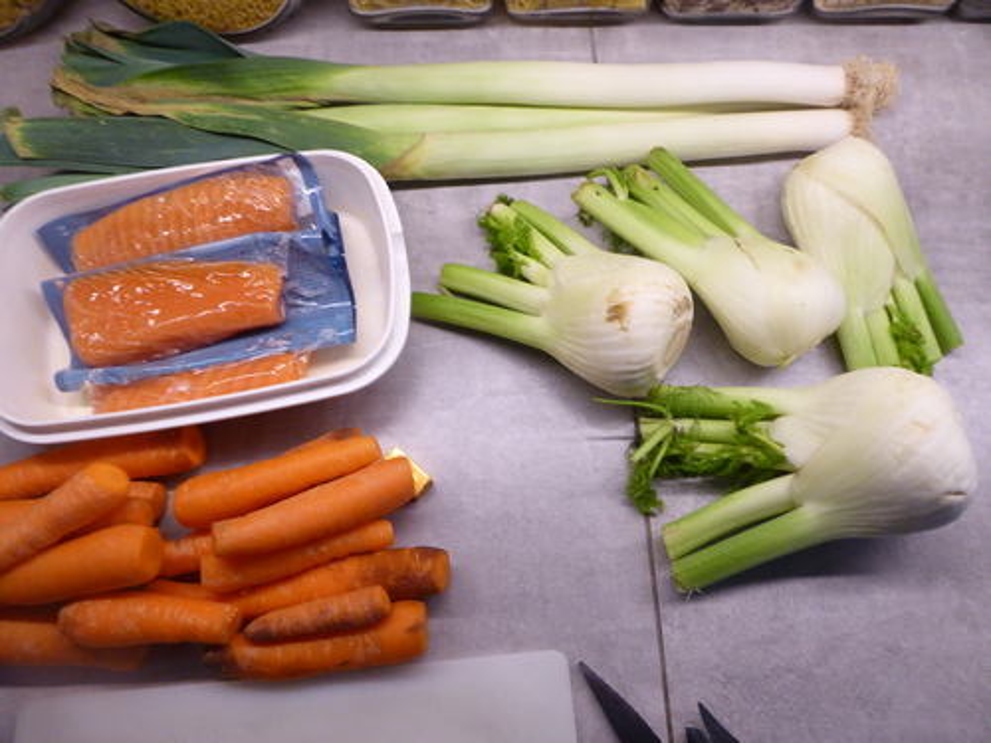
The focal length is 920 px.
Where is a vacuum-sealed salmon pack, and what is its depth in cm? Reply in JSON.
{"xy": [205, 310], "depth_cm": 54.2}
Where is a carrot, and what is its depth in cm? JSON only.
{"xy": [328, 648], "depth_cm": 52.5}
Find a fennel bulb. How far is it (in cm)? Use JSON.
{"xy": [805, 466], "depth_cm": 52.3}
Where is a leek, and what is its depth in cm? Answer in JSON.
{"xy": [446, 78], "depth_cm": 63.3}
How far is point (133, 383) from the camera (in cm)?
54.6
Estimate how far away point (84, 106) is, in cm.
61.2
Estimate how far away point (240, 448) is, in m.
0.583
